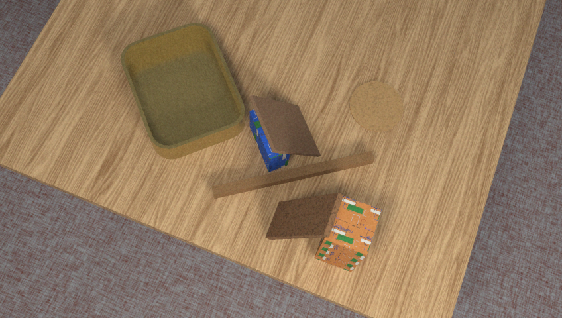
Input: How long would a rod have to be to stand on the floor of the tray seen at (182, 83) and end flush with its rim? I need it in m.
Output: 0.05
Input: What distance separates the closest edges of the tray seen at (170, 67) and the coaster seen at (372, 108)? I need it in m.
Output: 0.20
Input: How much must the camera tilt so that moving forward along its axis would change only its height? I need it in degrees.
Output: 19
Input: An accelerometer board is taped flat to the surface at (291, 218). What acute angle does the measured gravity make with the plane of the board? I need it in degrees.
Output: 28
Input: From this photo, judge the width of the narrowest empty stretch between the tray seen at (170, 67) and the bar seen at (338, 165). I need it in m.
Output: 0.08
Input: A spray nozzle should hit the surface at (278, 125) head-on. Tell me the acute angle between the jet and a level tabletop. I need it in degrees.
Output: 39
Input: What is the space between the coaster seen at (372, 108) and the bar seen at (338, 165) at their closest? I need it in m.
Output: 0.05
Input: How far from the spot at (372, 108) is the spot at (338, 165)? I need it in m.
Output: 0.14
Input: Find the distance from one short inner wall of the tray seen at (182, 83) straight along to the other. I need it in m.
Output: 0.21
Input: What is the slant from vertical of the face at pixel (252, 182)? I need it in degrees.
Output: 89
